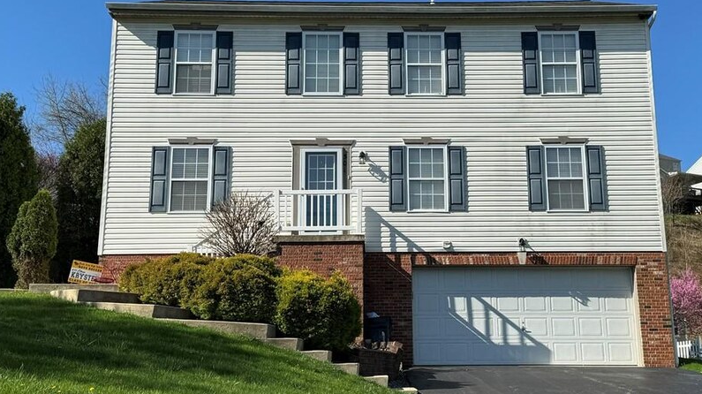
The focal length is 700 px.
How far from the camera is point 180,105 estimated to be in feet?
49.1

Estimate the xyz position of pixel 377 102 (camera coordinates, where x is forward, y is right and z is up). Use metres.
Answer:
(14.90, 0.57, 2.04)

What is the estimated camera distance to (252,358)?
28.2 feet

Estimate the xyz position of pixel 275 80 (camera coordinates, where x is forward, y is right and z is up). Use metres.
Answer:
(15.02, -1.61, 2.50)

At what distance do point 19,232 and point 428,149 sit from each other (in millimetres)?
8445

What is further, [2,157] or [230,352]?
[2,157]

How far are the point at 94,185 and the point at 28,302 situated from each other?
11.0m

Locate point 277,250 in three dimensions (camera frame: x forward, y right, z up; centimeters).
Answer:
(1300, -135, -99)

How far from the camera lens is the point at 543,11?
14.8 meters

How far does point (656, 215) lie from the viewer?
14.2 meters

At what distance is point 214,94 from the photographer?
1497 cm

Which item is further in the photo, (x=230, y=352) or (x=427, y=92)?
(x=427, y=92)

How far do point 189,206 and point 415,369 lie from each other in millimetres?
5681

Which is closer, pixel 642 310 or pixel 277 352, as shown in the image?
pixel 277 352

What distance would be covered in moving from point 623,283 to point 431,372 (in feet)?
15.6

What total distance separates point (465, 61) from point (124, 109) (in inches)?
290

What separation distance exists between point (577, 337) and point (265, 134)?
25.1ft

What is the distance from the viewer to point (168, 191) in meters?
14.6

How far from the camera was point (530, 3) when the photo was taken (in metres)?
15.8

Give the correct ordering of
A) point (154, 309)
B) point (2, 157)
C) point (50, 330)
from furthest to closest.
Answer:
point (2, 157) → point (154, 309) → point (50, 330)

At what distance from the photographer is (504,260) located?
14025 mm

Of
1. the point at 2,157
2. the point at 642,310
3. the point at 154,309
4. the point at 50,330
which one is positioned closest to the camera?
the point at 50,330

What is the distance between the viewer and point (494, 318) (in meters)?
13.9
